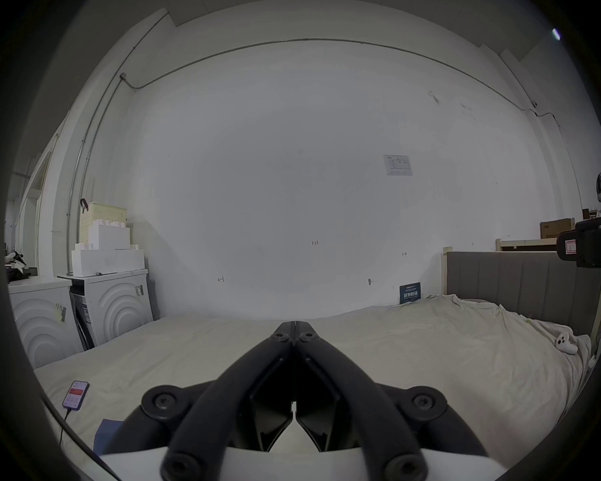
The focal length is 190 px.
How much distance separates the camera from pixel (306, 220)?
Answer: It's about 117.9 centimeters away.
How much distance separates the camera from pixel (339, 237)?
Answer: It's about 117.4 centimeters away.
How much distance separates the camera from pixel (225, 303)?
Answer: It's about 116.1 centimeters away.
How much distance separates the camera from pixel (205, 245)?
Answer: It's about 118.2 centimeters away.
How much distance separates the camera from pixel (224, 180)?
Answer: It's about 119.4 centimeters away.
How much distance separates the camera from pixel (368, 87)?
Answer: It's about 122.2 centimeters away.
